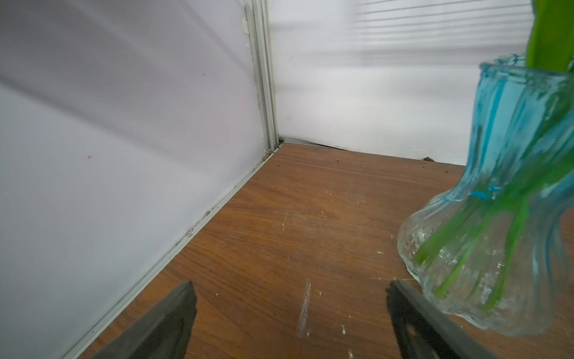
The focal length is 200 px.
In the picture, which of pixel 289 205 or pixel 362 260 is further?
pixel 289 205

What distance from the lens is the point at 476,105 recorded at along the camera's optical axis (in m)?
0.15

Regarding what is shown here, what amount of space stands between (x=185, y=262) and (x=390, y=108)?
0.44m

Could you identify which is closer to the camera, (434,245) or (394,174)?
(434,245)

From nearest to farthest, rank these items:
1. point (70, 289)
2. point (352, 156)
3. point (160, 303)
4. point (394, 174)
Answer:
point (160, 303), point (70, 289), point (394, 174), point (352, 156)

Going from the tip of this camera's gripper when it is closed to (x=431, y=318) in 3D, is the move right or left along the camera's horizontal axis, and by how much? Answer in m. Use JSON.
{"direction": "right", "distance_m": 0.050}

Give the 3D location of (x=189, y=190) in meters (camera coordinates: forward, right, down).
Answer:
(0.341, -0.169, 0.020)

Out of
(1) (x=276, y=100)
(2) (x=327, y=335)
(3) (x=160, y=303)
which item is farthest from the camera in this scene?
(1) (x=276, y=100)

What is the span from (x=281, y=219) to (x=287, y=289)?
0.332ft

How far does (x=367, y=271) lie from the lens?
230 millimetres

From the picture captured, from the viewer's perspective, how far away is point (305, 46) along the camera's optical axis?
41.5 cm

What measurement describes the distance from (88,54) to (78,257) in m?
0.20

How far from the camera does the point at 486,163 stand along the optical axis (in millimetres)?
155

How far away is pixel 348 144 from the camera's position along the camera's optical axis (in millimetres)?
477

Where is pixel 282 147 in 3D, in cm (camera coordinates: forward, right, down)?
(49.6, -1.6, -6.9)

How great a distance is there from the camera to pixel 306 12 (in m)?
0.39

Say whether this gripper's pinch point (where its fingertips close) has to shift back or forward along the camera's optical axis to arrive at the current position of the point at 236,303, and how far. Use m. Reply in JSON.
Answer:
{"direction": "forward", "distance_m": 0.119}

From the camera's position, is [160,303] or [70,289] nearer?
[160,303]

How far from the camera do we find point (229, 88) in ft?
1.30

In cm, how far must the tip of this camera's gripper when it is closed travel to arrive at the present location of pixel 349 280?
15.6

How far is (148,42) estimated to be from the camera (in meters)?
0.26

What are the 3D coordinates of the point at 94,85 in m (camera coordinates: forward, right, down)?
(0.219, -0.212, -0.094)

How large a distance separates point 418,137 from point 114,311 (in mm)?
559

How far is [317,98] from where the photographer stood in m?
0.46

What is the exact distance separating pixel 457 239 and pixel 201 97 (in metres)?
0.38

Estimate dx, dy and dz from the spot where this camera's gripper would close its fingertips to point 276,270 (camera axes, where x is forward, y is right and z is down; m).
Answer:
(0.146, -0.015, 0.054)

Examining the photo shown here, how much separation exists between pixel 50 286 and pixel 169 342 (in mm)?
232
